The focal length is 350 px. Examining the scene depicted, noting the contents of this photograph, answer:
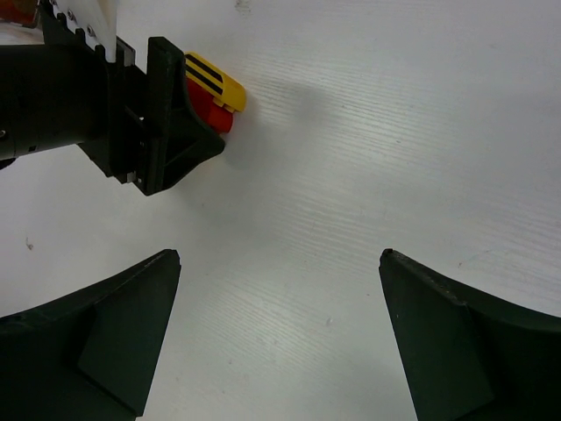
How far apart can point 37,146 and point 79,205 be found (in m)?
0.21

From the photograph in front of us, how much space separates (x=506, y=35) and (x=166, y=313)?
0.25 m

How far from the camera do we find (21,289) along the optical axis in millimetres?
403

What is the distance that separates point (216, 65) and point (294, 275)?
19.5 centimetres

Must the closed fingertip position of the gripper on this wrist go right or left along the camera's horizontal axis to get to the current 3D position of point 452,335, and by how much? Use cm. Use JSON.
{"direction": "right", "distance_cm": 4.4}

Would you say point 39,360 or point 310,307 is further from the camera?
point 310,307

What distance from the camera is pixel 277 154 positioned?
276 millimetres

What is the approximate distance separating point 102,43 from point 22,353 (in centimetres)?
16.0

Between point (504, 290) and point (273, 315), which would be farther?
point (273, 315)

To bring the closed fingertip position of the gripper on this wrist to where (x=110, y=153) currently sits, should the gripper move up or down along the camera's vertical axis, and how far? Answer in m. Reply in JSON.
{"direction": "up", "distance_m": 0.055}

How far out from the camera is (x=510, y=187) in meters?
0.21

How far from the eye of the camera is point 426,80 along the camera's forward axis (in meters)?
0.23

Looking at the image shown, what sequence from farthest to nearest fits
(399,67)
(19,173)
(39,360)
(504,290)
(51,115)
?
(19,173) > (399,67) > (504,290) > (51,115) > (39,360)

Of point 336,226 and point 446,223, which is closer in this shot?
point 446,223

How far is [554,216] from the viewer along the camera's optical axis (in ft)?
0.66

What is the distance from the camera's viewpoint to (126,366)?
101mm

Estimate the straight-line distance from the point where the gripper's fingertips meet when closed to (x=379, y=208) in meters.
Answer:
0.12

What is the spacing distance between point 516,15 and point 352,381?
26.2 cm

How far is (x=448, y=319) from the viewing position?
8.7cm

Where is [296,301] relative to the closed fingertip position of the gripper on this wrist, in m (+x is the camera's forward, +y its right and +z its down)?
(0.113, 0.015, 0.049)

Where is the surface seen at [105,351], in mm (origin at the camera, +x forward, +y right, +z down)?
(89, -45, 37)

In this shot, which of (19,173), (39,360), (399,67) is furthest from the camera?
(19,173)

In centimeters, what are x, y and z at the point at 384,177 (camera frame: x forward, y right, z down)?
(24.1, 7.5, -2.2)

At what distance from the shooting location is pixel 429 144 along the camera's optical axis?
0.23 metres

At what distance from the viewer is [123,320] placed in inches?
3.89

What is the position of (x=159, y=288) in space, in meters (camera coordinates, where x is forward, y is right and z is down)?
(0.127, -0.043, 0.029)

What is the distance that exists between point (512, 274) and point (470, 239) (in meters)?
0.03
